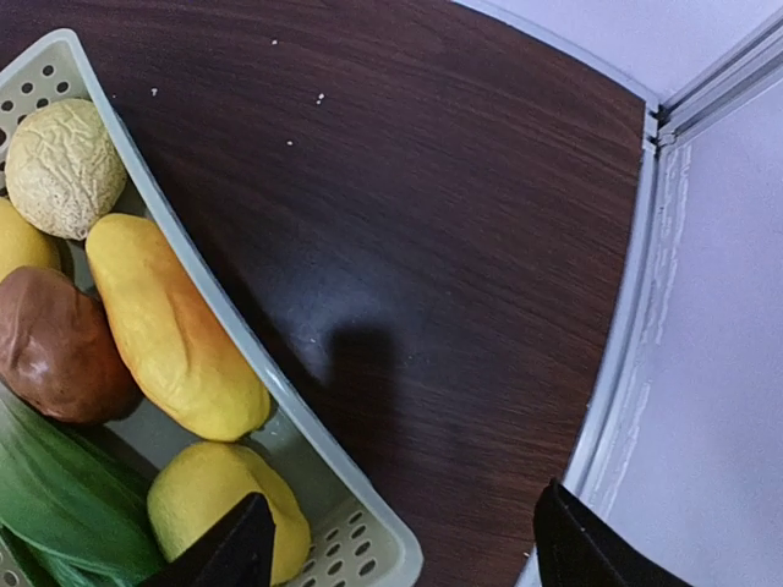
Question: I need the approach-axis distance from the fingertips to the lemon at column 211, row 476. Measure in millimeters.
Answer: About 34 millimeters

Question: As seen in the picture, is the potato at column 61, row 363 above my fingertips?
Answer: Yes

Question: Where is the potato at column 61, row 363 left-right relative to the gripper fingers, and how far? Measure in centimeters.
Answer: Left: 13.9 centimeters

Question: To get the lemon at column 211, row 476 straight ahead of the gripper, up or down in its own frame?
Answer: Down

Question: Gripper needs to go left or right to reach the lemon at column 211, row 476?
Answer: Left

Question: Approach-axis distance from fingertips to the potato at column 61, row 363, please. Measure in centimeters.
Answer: About 4.4 centimeters

